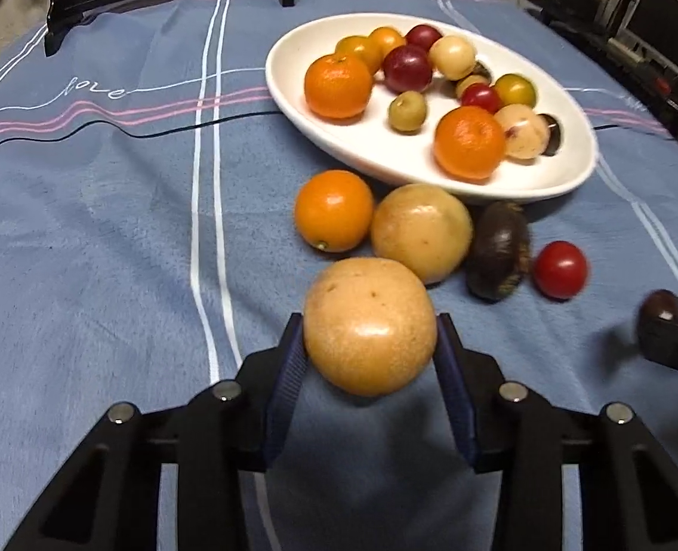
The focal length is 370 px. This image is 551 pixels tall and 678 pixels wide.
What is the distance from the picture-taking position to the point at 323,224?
0.162m

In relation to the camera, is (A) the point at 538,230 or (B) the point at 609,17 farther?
(B) the point at 609,17

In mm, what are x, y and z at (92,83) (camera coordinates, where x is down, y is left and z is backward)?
(-160, 227, -239)

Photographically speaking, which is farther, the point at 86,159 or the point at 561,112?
the point at 561,112

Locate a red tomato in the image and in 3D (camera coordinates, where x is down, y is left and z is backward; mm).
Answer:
[560, 268], at (0, -110, -160)

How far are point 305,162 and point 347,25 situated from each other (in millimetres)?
173

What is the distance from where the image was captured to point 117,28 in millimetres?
312

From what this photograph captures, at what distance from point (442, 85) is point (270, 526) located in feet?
1.054

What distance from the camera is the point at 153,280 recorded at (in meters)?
0.159

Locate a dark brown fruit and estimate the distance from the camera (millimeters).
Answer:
[499,248], 149 millimeters

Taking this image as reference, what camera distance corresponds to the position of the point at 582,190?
0.221 metres

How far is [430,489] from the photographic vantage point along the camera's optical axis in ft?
0.402

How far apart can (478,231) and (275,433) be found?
4.88 inches

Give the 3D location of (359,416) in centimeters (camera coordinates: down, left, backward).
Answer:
(5.6, -0.7, -13.7)

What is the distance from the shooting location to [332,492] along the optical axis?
121 mm

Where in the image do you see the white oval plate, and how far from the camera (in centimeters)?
(369, 159), 16.8 centimeters

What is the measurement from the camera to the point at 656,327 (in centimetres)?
10.7

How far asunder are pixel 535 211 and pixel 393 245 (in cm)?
11.2

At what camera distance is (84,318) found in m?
0.145

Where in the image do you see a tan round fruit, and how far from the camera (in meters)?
(369, 326), 0.105 meters

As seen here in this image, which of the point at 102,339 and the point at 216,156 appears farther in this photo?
the point at 216,156
